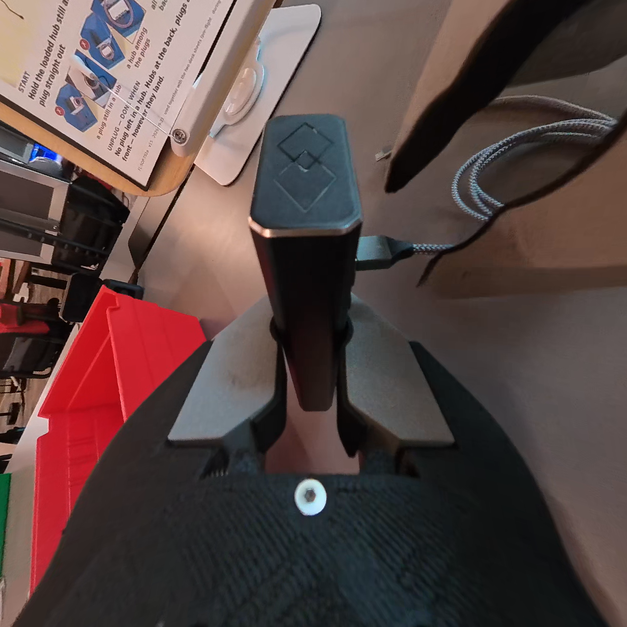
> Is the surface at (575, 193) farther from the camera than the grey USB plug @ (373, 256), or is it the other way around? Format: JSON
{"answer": "grey USB plug @ (373, 256)"}
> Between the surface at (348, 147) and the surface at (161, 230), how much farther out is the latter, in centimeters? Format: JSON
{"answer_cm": 40.4}
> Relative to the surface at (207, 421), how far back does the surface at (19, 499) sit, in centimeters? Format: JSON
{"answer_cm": 61.9}
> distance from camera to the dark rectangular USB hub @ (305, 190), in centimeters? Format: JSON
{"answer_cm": 5.9}
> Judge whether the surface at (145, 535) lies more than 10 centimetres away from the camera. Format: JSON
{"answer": false}
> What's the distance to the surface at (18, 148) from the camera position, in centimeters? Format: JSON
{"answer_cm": 130.5}
